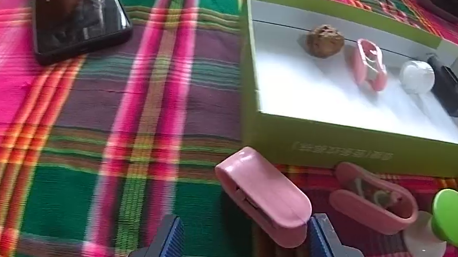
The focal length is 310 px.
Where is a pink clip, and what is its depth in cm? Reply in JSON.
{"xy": [265, 195], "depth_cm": 12.4}
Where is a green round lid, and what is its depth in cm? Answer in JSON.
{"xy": [453, 221], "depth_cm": 12.4}
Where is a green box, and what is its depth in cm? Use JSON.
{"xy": [284, 82], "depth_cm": 20.1}
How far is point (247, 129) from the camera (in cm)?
14.8
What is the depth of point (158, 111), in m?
0.167
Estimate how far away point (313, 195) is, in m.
0.154
